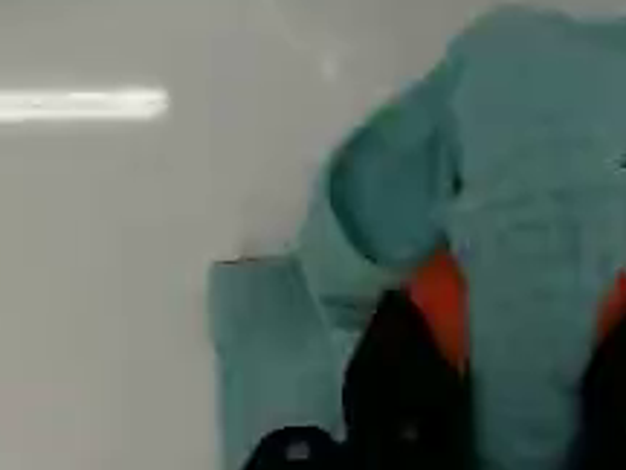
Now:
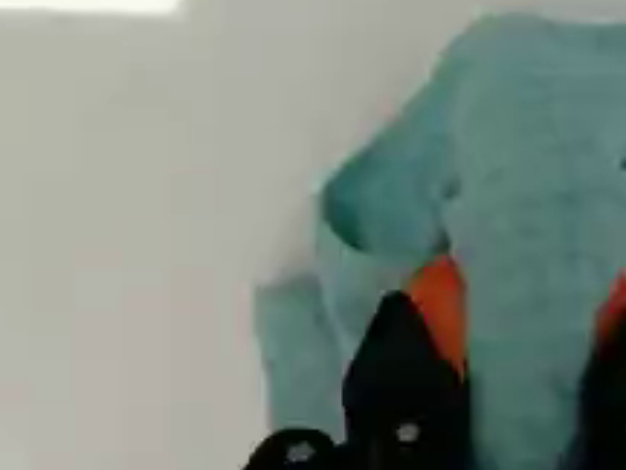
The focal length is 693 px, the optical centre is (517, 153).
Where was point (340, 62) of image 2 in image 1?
[207, 344]
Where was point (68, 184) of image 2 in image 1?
out of view
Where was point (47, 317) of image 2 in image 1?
out of view
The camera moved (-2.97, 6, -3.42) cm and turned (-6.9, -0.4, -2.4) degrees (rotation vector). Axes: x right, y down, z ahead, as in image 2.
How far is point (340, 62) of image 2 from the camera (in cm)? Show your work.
Match in image 1: (207, 344)
Lens distortion: small
With the camera's turn undone = (207, 344) rotated by (6.9, 0.4, 2.4) degrees = (214, 244)
Disparity in y = 244 − 62 = 182 px
Pixels from centre = 244 − 153 = 91 px
Depth = (focal length × move down − pixels from centre × move ahead) ÷ disparity = (693 × 6 − 91 × (-3.42)) ÷ 182 = (4158 − (-311.22)) ÷ 182 = 4469.22 ÷ 182 = 24.6 cm
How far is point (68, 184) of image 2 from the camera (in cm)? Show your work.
Match in image 1: out of view, so can't triangulate
Estimated depth ≈ 23.3 cm
